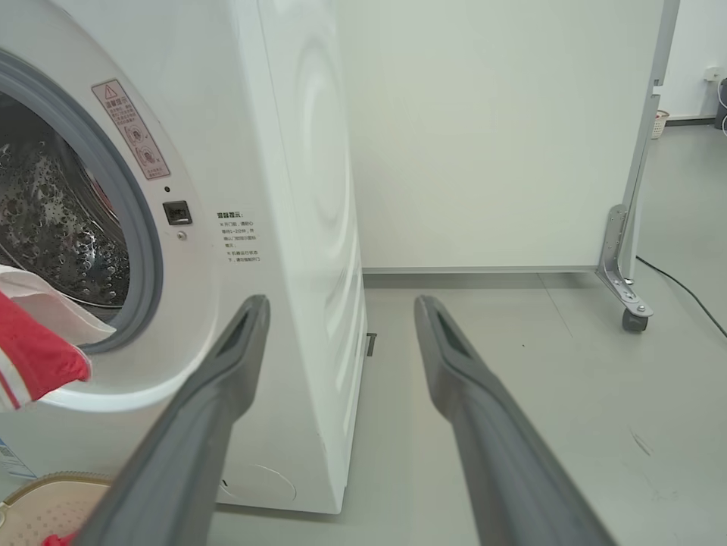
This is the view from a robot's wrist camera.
(1) Distance from camera: which is greater, pixel [246, 101] or pixel [317, 54]?
Solution: pixel [317, 54]
(2) I'm trying to figure out if pixel [612, 79] or pixel [244, 429] is closer to the camera. Which?
Solution: pixel [244, 429]
(3) depth check: pixel [685, 158] vs pixel [375, 236], which is farther
Solution: pixel [685, 158]
(4) Determine whether pixel [591, 250] is located at a distance greater than 200 cm from the camera.
Solution: no
(5) Q: distance between pixel [375, 236] and pixel [685, 158]? Answer in cm.
Solution: about 198.1 cm
(6) How far from pixel [244, 429] is pixel [591, 250]? Answer in cm.
Solution: about 89.8 cm
